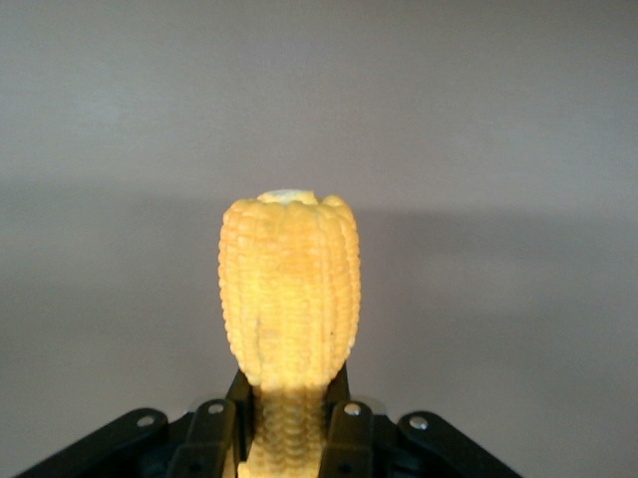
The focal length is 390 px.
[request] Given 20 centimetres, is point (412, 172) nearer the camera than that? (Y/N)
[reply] N
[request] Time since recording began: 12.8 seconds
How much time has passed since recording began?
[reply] 12.8 seconds
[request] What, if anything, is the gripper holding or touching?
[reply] It appears to be holding a yellow ear of corn.
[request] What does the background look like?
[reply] A plain grey surface
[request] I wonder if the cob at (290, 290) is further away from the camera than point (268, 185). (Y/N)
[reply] N
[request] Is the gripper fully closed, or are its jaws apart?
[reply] Its jaws are apart, with an object between them.
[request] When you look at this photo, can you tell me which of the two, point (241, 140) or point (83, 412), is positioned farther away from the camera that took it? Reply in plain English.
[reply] Of point (241, 140) and point (83, 412), the more distant from the viewpoint is point (83, 412).
